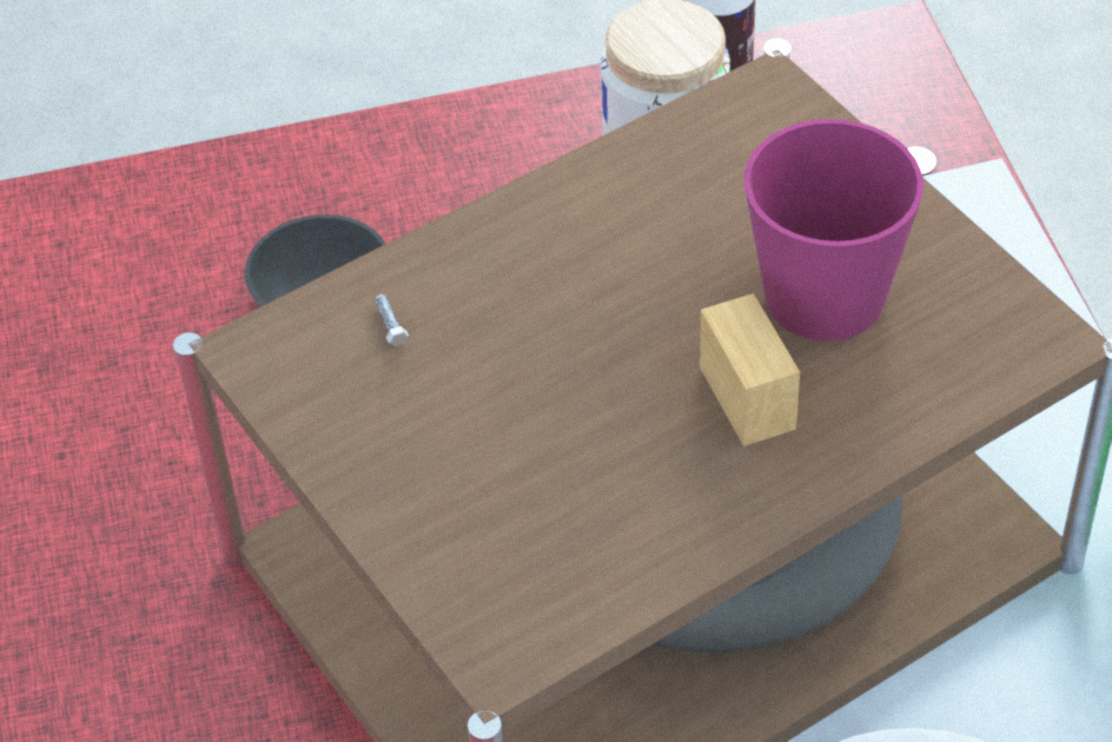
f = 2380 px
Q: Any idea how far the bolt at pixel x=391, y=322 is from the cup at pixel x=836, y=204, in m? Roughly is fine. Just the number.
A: 0.2
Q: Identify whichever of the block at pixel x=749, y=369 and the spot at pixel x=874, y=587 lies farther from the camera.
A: spot at pixel x=874, y=587
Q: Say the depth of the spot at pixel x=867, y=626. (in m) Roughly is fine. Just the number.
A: 1.3
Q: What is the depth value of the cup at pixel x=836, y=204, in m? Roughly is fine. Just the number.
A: 1.2
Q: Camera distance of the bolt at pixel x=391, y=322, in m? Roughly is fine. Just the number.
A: 1.2
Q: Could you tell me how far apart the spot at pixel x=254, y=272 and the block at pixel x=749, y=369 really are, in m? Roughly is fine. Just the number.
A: 0.4
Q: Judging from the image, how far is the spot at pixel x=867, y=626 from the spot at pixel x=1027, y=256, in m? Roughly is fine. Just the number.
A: 0.3
